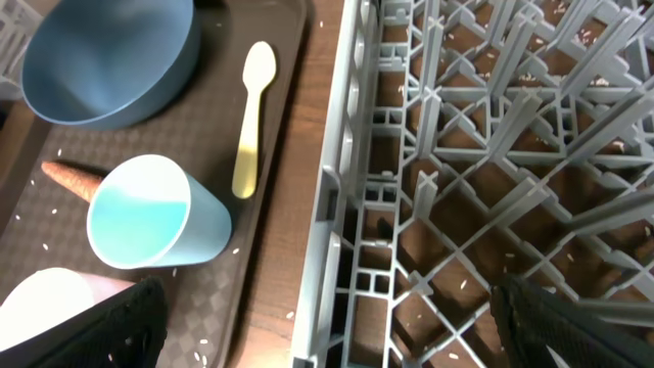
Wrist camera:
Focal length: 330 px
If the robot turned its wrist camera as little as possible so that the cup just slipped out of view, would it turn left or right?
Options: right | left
right
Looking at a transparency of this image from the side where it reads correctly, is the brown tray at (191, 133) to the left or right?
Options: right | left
left
